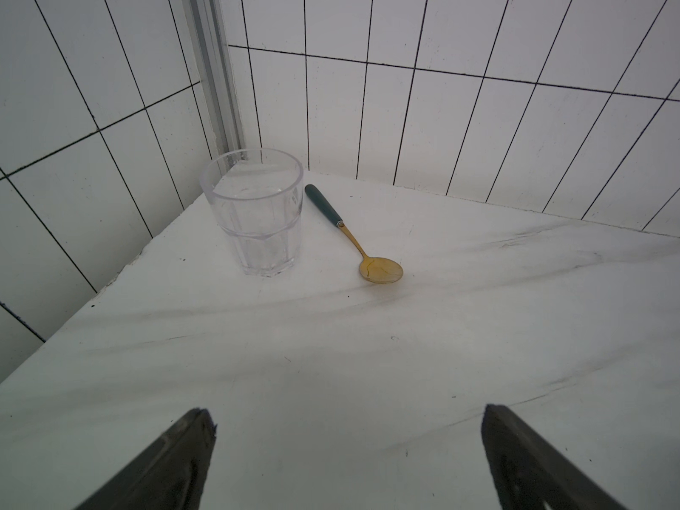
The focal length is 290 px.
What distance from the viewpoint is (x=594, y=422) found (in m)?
0.200

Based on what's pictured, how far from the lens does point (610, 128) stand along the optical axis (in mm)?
331

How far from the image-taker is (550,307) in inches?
10.57

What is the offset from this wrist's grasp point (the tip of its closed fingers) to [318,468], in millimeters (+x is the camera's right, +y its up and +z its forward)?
(-12, -70, 76)

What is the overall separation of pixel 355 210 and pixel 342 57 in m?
0.178

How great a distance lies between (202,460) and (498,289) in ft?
0.905

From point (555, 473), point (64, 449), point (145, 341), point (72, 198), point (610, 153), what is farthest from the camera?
point (610, 153)

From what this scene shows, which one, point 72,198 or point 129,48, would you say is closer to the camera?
point 72,198

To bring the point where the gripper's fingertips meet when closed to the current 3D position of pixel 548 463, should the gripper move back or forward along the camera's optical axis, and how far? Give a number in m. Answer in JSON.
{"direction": "back", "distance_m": 0.029}

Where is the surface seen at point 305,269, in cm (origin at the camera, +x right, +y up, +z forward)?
(-3.3, -1.3, 28.2)

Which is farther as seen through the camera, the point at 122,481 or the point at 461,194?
the point at 461,194

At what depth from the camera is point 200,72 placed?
375 millimetres

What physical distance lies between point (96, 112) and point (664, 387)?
53.2 cm

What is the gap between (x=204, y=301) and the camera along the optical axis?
0.250 meters

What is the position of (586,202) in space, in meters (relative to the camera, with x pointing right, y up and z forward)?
(0.327, 0.065, 0.383)

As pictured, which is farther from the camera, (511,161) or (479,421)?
(511,161)

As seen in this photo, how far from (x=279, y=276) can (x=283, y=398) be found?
0.108 m

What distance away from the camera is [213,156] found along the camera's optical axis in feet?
1.407

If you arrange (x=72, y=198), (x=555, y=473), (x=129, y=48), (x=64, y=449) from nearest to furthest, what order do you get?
(x=555, y=473) < (x=64, y=449) < (x=72, y=198) < (x=129, y=48)

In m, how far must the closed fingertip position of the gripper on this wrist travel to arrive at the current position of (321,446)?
0.105

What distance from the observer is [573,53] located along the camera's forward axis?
30.2 cm

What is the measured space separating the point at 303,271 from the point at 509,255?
0.225 m

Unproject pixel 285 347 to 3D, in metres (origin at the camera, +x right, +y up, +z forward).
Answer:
(-0.042, -0.068, 0.224)

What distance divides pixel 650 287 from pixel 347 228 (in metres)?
0.314

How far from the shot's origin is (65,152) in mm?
250

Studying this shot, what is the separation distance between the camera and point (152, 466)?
0.068 m

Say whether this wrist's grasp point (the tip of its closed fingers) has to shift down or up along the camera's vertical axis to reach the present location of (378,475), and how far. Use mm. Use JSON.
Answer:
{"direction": "down", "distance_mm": 73}
